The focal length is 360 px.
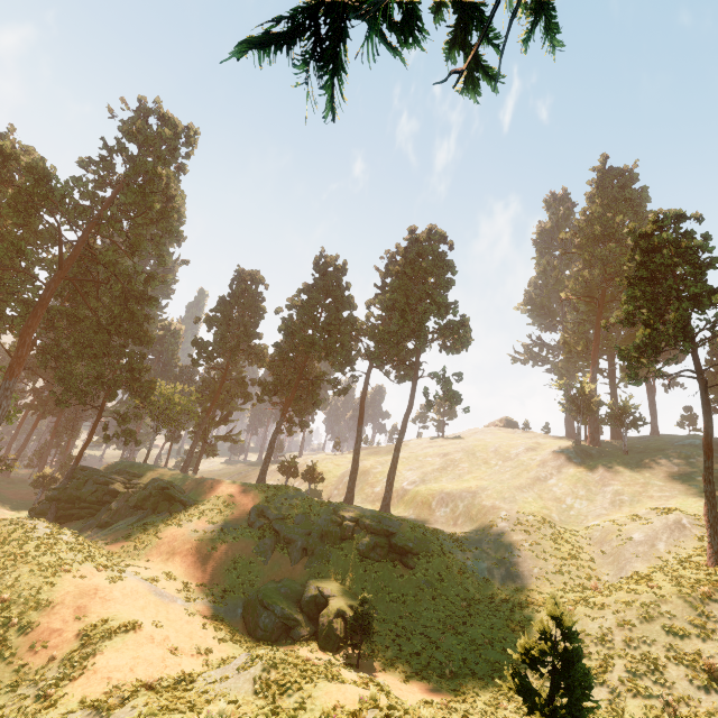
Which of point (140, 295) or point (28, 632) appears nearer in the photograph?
point (28, 632)

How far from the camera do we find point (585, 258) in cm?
5650

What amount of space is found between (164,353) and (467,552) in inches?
2894

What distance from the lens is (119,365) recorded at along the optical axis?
43625 millimetres

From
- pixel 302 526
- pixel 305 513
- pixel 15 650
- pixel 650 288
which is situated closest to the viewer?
pixel 15 650

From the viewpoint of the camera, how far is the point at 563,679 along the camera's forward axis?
7.55m

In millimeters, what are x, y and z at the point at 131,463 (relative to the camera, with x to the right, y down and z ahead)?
(-29584, 13660, 46750)

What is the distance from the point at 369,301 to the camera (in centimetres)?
4456

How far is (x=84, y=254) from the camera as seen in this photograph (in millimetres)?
43688

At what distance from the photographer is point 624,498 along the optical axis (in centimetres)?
3372

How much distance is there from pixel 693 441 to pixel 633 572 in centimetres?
3371

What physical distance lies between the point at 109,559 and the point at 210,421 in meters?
35.3

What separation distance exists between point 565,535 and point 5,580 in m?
38.8

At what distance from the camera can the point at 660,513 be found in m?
28.0

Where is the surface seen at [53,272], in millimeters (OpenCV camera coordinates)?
(-39944, -11360, 46906)

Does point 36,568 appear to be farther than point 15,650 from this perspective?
Yes

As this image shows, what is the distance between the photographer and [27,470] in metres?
69.9

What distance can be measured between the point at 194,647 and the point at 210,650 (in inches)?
31.8

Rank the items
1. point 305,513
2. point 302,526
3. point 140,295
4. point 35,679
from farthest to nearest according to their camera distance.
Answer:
point 140,295
point 305,513
point 302,526
point 35,679

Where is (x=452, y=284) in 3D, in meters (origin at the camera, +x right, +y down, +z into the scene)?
(11.62, -9.25, 44.53)

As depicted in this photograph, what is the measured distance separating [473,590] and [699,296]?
81.3ft

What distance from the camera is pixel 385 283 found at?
50531 mm
